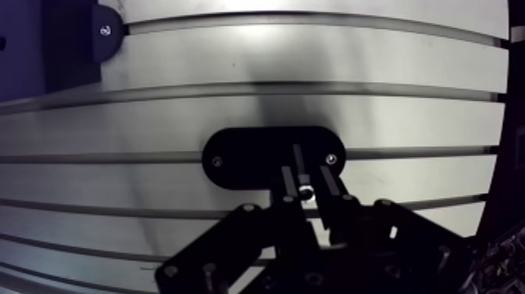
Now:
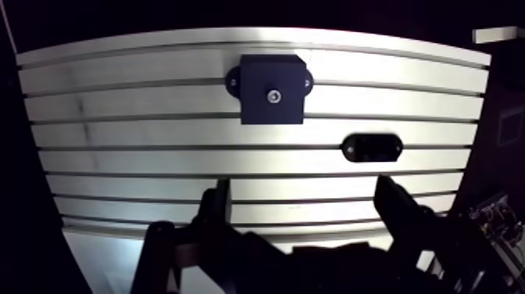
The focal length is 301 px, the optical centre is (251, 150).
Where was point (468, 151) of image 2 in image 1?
[494, 158]
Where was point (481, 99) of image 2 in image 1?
[505, 53]
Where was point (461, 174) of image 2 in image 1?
[481, 206]
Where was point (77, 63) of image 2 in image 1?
out of view
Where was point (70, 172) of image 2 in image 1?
out of view
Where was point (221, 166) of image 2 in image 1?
[34, 189]
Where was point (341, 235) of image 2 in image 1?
out of view
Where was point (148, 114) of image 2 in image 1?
out of view
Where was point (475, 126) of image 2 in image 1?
[501, 108]
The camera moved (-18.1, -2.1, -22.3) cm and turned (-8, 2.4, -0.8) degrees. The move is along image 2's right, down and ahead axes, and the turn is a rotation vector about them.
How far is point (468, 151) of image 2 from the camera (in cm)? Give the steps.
In image 1: (494, 158)
Lens distortion: too large to triangulate
Depth ~ 45.1 cm
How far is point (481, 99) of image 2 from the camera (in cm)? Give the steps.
In image 1: (505, 53)
Lens distortion: too large to triangulate
Depth ~ 40.5 cm
